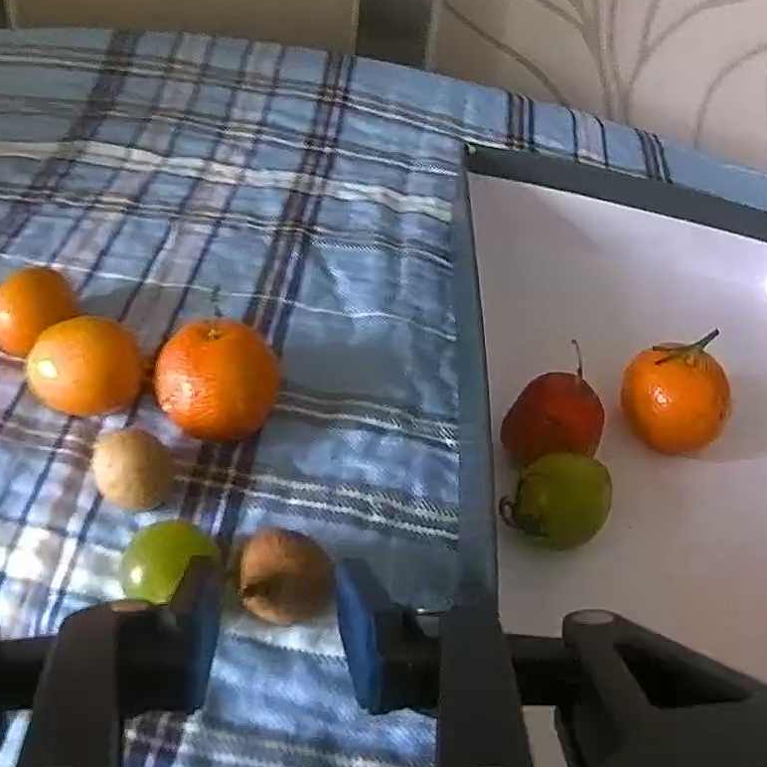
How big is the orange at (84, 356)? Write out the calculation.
Real span ≈ 3.1 cm
Edge pixels: (84, 316), (84, 415)
Span in the image = 415 − 316 = 99 px
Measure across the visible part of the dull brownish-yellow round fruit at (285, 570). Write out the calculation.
Real span ≈ 2.4 cm
Edge pixels: (285, 530), (285, 624)
Span in the image = 624 − 530 = 94 px
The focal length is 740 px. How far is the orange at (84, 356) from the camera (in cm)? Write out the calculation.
Depth = focal length × real span ÷ span in the image = 740 × 3.1 ÷ 99 = 23.2 cm
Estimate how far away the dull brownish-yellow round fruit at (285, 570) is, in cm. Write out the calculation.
Depth = focal length × real span ÷ span in the image = 740 × 2.4 ÷ 94 = 18.9 cm
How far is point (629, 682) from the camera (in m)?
0.070
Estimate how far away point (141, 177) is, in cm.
34.4
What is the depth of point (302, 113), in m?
0.377
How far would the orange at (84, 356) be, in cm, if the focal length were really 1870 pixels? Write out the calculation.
Depth = focal length × real span ÷ span in the image = 1870 × 3.1 ÷ 99 = 58.6 cm
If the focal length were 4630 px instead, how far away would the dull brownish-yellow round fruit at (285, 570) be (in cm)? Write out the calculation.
Depth = focal length × real span ÷ span in the image = 4630 × 2.4 ÷ 94 = 118.2 cm
